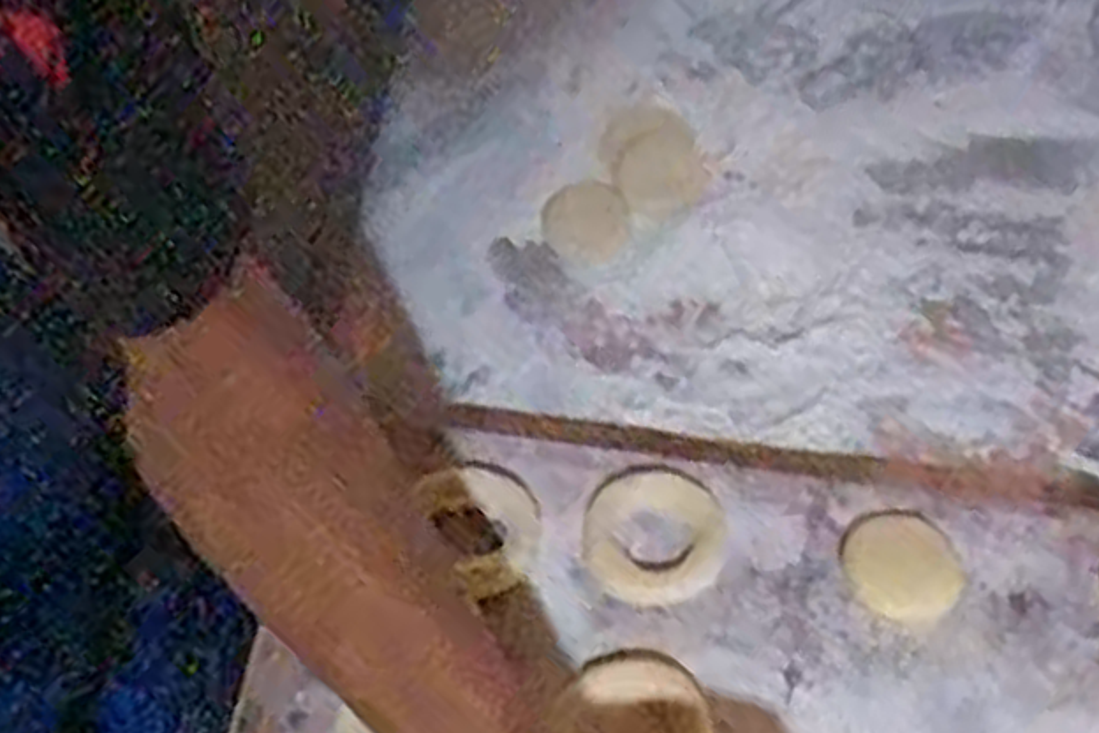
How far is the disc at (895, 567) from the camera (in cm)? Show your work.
Endpoints: (841, 568), (963, 568)
True size ≈ 5.1 cm
Apparent size = 963 - 841 = 122 px
Focal length ≈ 1220 px
Distance = focal length · true size / apparent size = 1220 · 5.1 / 122 = 51.0 cm
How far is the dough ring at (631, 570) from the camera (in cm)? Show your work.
Endpoints: (580, 538), (727, 537)
True size ≈ 6.1 cm
Apparent size = √((727 - 580)² + (538 - 537)²) = 147 px
Distance = focal length · true size / apparent size = 1220 · 6.1 / 147 = 50.6 cm
